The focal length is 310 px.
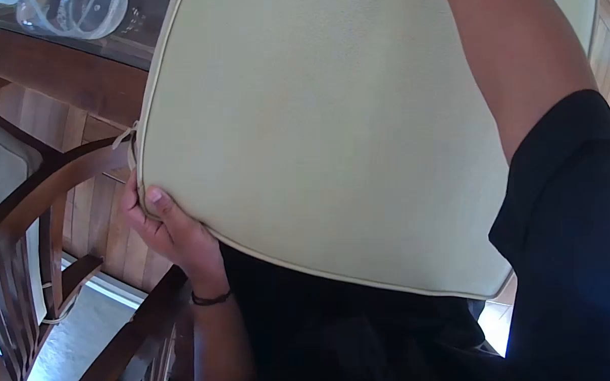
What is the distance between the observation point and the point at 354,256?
0.312m

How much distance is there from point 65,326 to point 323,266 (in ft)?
5.341

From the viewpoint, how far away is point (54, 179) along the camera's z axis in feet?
1.439

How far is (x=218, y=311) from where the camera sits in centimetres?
32.9

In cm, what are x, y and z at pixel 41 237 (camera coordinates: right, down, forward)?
(-57.1, 11.0, 49.0)

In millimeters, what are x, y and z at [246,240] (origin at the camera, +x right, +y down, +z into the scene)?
(-59, 50, 309)

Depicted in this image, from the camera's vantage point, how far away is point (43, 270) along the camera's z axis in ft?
1.672

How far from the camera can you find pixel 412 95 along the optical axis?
25.4 cm

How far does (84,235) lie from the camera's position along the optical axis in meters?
0.948

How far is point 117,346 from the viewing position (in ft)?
0.869

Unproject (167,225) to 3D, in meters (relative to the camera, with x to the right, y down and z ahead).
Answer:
(-0.136, 0.036, 0.288)

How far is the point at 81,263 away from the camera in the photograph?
0.869m

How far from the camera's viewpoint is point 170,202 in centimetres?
28.4
